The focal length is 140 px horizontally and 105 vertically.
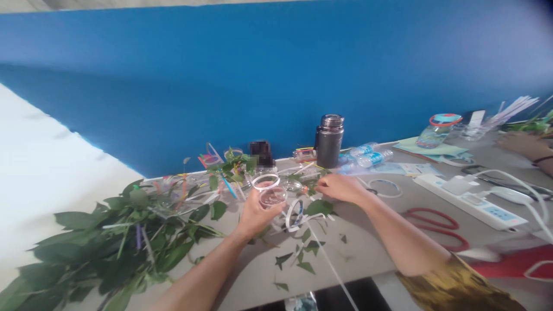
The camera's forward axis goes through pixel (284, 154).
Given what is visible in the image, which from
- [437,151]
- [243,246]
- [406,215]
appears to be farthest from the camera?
[437,151]

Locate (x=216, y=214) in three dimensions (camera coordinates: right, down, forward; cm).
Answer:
(-19.6, 23.2, 39.5)

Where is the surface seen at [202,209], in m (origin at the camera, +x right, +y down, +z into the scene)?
(-0.251, 0.226, 0.420)

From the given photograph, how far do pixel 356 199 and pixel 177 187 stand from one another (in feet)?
2.014

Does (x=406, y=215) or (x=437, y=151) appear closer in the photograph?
(x=406, y=215)

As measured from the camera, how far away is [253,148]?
1.795 feet

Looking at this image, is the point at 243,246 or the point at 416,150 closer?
the point at 243,246

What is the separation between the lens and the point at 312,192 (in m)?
0.433

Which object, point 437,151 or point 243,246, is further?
point 437,151

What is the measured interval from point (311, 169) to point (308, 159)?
166mm

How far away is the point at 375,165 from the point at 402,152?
18.6 cm

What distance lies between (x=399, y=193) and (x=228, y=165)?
52.9cm

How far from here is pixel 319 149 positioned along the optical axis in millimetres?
517

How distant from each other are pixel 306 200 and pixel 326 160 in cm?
21.9

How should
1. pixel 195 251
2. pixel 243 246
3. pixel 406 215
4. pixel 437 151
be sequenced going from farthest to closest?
pixel 437 151, pixel 406 215, pixel 195 251, pixel 243 246

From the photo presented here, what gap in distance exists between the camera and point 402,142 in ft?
2.244

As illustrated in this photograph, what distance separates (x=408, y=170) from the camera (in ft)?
1.661

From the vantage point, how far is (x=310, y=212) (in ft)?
1.222

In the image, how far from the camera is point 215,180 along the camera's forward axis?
1.108 ft

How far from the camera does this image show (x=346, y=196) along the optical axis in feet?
0.960

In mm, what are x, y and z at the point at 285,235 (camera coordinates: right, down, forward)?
(4, 258, 329)

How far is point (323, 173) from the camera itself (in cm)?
52.5

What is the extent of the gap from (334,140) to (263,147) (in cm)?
26.9
